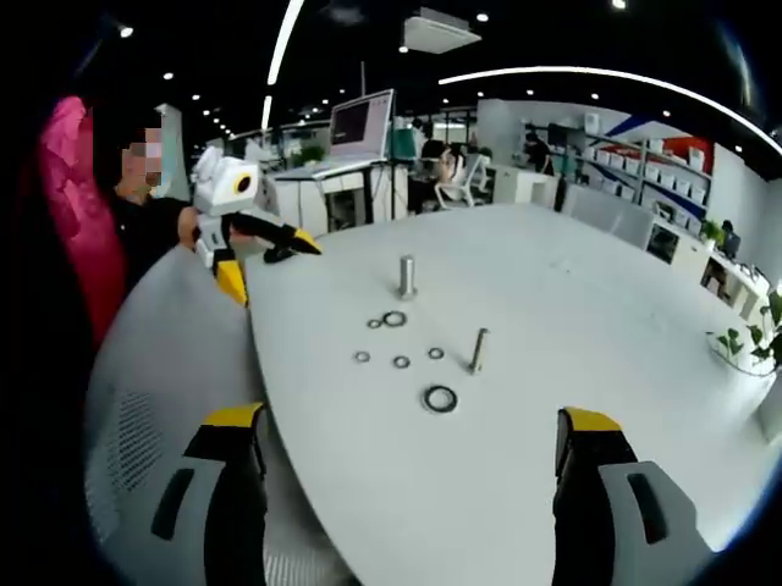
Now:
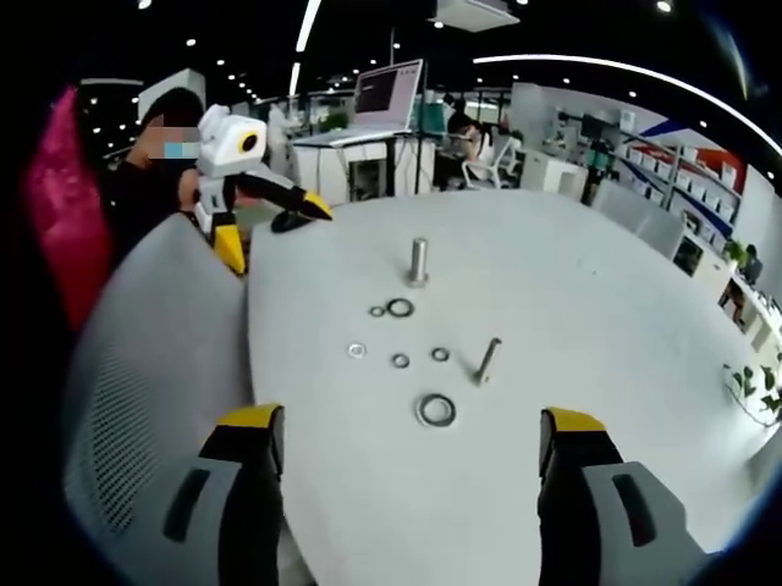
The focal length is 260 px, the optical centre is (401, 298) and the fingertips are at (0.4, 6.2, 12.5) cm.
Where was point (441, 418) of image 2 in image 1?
[445, 405]
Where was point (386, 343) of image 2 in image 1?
[387, 349]
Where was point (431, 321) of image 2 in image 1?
[425, 327]
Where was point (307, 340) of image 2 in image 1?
[313, 353]
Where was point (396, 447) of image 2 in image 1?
[407, 434]
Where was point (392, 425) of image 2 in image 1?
[400, 417]
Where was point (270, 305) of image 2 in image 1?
[273, 327]
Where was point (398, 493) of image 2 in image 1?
[415, 475]
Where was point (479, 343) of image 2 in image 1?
[470, 340]
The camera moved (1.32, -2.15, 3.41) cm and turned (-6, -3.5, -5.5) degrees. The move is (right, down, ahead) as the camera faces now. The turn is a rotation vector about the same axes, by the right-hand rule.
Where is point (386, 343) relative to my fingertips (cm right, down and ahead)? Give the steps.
Match in image 1: (387, 349)
Lens distortion: small
Without the rotation = (387, 349) rotated by (6, 3.5, 5.5) degrees = (400, 320)
Disparity in y = 320 - 343 = -23 px
Pixels from centre = 320 - 298 = 22 px
Depth = (focal length * move down - pixels from centre * move ahead) / disparity = (260 * (-2.15) - 22 * 3.41) / (-23) = (-559 - 75.02) / (-23) = -634.02 / (-23) = 27.6 cm
Right of the camera = (x - centre x) * depth / focal length = (386 - 401) * 27.6 / 260 = -1.6 cm
Down from the camera = (y - centre y) * depth / focal length = (343 - 298) * 27.6 / 260 = 4.8 cm
Offset = (right, down, depth) - fingertips = (-1.6, 4.8, 27.6) - (0.4, 6.2, 12.5) = (-2.0, -1.4, 15.1) cm
Between the fingers? no
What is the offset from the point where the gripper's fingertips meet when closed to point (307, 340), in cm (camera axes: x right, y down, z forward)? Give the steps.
Match in image 1: (313, 353)
Lens distortion: small
Without the rotation = (313, 353) rotated by (6, 3.5, 5.5) degrees = (328, 317)
Disparity in y = 317 - 340 = -23 px
Pixels from centre = 317 - 298 = 19 px
Depth = (focal length * move down - pixels from centre * move ahead) / disparity = (260 * (-2.15) - 19 * 3.41) / (-23) = (-559 - 64.79) / (-23) = -623.79 / (-23) = 27.1 cm
Right of the camera ≈ -10.4 cm
Down from the camera ≈ 4.6 cm
Offset = (right, down, depth) - fingertips = (-10.4, 4.6, 27.1) - (0.4, 6.2, 12.5) = (-10.8, -1.6, 14.6) cm
Between the fingers? no
